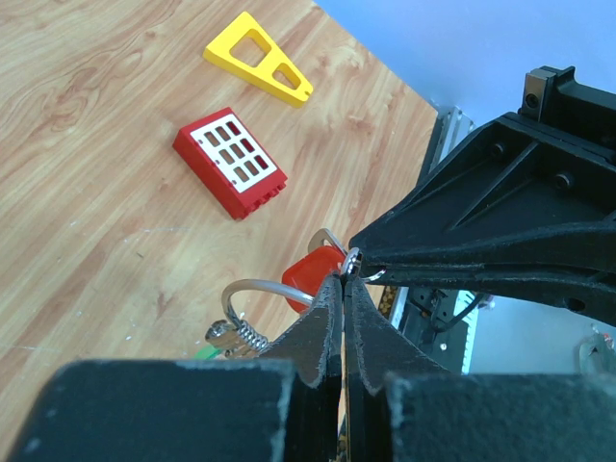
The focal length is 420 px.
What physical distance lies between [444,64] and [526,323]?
1.451ft

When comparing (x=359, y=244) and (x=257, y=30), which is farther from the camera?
(x=257, y=30)

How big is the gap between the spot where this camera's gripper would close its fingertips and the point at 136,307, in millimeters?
261

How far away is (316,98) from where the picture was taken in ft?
1.82

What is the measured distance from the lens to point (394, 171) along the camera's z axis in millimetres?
580

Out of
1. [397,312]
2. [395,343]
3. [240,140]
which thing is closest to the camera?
[395,343]

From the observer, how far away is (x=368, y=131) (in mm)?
585

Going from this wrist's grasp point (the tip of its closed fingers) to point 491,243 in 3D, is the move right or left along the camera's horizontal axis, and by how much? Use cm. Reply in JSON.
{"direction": "right", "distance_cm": 4.8}

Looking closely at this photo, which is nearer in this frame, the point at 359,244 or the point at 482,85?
the point at 359,244

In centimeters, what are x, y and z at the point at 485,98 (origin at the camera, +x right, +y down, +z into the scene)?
(31.0, -23.2, 70.1)

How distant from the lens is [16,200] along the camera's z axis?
344 millimetres

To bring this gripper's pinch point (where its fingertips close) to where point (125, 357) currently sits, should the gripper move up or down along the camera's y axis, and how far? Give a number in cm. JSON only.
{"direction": "down", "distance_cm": 8.2}

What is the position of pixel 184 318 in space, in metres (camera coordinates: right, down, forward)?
(-0.106, 0.075, 0.370)

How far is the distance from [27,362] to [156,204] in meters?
0.16

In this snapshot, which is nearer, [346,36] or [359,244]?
[359,244]

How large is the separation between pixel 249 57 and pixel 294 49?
79 millimetres

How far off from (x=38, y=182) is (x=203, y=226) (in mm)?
134

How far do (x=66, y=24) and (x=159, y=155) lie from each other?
0.502ft

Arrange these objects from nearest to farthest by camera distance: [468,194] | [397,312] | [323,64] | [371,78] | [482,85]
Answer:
[468,194] < [397,312] < [323,64] < [371,78] < [482,85]

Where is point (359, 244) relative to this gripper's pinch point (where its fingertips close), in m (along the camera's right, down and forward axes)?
(0.006, -0.014, 0.006)

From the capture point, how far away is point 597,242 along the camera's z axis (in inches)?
4.62

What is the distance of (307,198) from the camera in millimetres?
485

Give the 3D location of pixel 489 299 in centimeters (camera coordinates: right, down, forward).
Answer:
(25.9, 9.8, 57.2)

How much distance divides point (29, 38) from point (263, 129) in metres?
0.23

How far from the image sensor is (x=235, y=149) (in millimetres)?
421

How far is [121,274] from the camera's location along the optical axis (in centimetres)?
36.0

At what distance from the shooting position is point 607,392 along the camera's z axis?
0.101 ft
